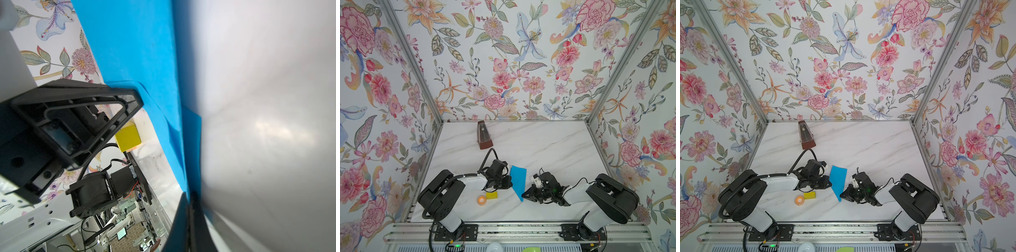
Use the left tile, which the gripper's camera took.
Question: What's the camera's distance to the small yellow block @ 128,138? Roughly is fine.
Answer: 20 centimeters

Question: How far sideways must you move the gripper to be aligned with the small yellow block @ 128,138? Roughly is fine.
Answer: left 8 centimeters

